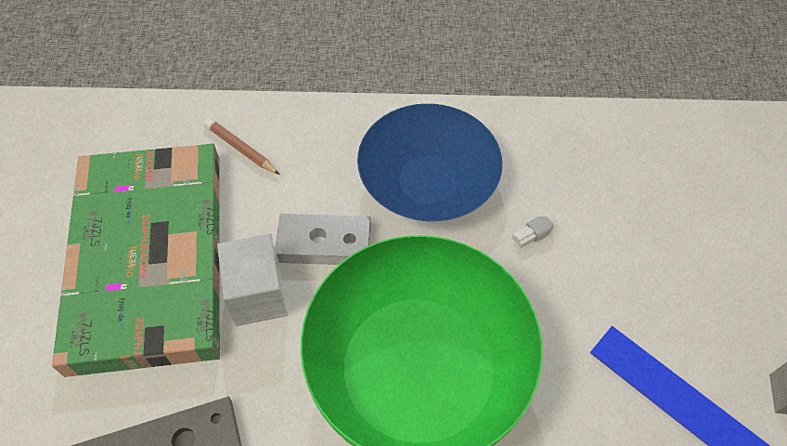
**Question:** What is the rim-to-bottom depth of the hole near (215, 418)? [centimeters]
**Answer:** 0.6

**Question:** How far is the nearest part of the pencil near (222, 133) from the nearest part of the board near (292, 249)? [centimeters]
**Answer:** 4.5

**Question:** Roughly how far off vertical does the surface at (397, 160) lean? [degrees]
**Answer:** 55

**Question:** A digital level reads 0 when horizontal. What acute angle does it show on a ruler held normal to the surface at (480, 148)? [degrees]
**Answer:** 49

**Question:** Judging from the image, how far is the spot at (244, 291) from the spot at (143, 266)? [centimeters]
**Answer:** 9.4

